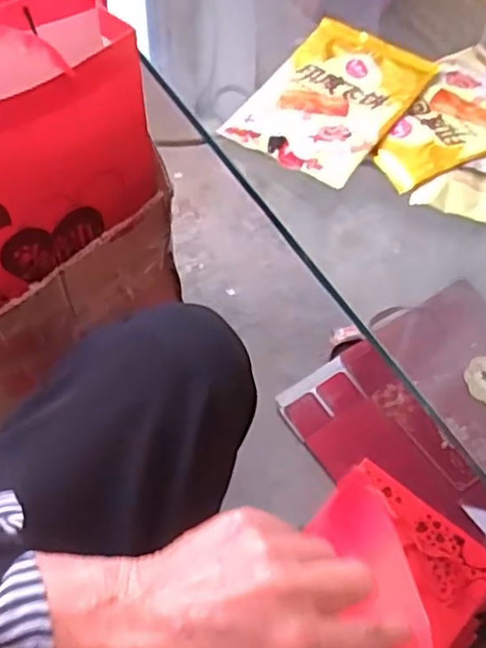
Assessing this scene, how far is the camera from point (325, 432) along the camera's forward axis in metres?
0.87

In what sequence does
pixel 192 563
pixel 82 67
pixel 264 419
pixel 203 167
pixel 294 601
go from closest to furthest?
1. pixel 294 601
2. pixel 192 563
3. pixel 82 67
4. pixel 264 419
5. pixel 203 167

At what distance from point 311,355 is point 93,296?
0.47 metres

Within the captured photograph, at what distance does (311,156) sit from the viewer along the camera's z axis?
482mm

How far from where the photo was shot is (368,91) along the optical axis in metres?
0.52

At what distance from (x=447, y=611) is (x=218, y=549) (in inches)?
19.19

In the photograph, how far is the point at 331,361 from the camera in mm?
917

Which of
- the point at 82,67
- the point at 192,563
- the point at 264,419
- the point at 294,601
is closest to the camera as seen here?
the point at 294,601

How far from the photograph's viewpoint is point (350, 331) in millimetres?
946

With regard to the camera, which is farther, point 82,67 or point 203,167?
point 203,167

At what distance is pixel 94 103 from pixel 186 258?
0.60 metres

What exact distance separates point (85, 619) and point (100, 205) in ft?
1.19

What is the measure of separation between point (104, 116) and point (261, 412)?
50.0 cm

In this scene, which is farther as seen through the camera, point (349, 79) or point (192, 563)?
point (349, 79)

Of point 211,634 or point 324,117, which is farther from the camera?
point 324,117

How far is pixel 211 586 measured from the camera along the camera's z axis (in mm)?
247

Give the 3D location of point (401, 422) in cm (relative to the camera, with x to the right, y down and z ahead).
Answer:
(22.1, 14.1, 87.5)

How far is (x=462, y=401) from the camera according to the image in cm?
92.3

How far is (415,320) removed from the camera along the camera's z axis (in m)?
0.97

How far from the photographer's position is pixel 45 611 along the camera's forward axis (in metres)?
0.24

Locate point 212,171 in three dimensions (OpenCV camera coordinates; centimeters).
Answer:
(-5.3, -24.7, 115.4)

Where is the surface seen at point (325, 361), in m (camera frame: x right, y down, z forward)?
(0.117, 0.060, 0.920)

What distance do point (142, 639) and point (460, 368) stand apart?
2.586 ft
